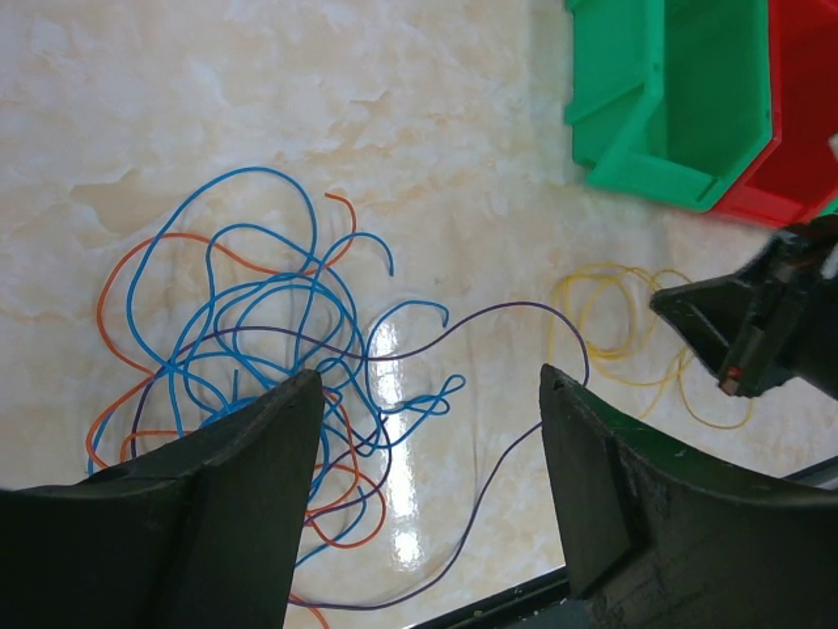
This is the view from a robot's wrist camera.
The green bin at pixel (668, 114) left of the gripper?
Nope
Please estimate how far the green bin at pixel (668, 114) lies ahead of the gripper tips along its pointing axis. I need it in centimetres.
31.6 cm
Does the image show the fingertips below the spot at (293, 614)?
Nope
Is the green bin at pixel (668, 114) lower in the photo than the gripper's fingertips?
Nope
